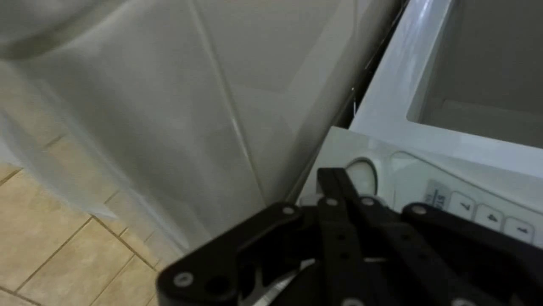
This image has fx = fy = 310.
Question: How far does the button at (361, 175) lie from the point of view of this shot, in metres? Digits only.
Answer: 0.176

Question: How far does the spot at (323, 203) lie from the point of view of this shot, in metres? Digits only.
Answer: 0.126

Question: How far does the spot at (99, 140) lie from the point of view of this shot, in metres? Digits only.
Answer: 0.091

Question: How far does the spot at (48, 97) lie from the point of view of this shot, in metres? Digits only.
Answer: 0.078

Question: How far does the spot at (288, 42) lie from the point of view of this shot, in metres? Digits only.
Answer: 0.163

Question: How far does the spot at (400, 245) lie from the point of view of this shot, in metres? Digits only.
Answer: 0.093

